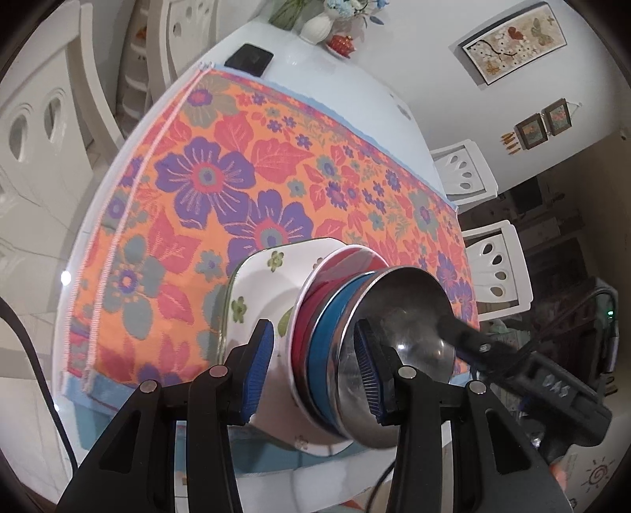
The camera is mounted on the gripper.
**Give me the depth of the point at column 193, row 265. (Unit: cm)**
19.5 cm.

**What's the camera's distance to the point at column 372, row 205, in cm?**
38.4 cm.

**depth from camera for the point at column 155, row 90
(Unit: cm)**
30.1 cm.

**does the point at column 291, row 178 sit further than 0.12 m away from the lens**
Yes.

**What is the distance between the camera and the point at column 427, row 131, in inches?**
41.2 in.

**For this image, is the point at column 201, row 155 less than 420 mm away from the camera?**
Yes.

